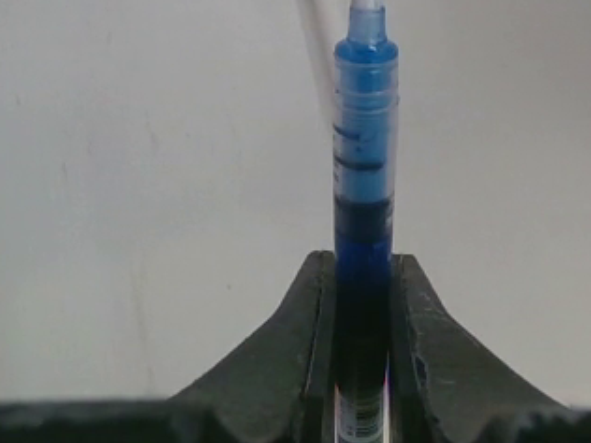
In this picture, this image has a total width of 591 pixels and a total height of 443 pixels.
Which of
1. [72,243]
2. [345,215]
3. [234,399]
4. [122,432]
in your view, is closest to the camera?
[122,432]

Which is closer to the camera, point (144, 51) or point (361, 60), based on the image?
point (361, 60)

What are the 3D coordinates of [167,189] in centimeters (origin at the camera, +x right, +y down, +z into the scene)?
(-6.3, -1.6, 37.4)

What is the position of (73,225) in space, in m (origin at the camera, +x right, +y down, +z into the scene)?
(-0.111, 0.001, 0.381)

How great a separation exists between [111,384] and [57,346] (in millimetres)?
34

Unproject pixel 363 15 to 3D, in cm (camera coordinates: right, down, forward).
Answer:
(0.9, -2.8, 9.7)

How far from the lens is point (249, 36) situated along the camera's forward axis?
37.6 cm

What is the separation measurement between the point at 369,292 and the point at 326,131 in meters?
0.248

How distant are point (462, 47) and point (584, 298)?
0.136m

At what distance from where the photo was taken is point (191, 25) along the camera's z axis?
15.03 inches

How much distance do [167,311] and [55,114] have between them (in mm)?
119

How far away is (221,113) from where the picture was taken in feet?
1.226

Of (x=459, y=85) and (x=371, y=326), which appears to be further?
(x=459, y=85)

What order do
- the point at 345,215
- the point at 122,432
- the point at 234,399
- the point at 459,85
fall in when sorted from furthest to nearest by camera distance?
the point at 459,85
the point at 345,215
the point at 234,399
the point at 122,432

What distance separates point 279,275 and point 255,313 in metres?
0.021

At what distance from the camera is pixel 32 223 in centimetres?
38.4

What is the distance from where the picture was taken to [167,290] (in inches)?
14.52

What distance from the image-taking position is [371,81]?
100mm

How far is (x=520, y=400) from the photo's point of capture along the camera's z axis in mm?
77

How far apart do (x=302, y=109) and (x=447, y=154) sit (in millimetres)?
77

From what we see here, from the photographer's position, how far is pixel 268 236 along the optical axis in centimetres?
36.3

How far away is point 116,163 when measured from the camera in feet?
1.247
